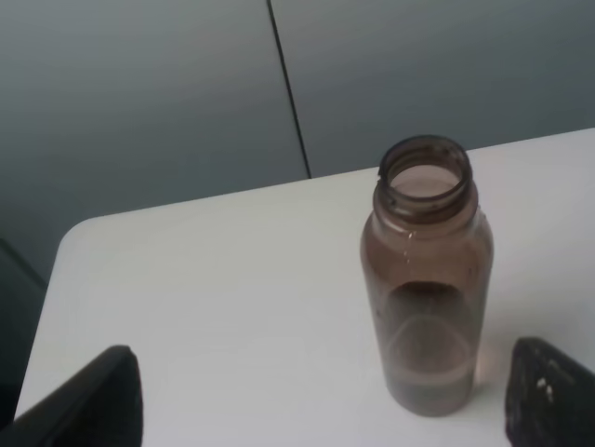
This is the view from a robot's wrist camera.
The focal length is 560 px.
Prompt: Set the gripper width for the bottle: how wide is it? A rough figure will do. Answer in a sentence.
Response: To grasp the bottle, the gripper must open about 6 cm.

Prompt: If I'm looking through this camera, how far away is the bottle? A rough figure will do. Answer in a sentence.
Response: The depth of the bottle is 27 cm.

